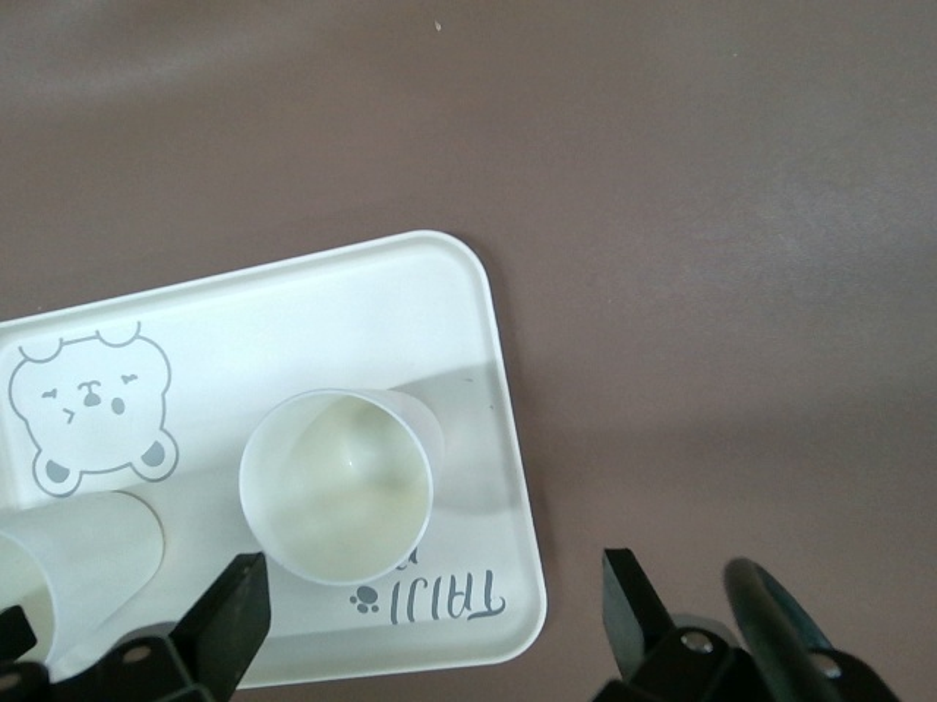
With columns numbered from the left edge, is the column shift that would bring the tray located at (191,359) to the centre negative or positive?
positive
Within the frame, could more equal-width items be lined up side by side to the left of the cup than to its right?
no
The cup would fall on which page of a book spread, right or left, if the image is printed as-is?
left
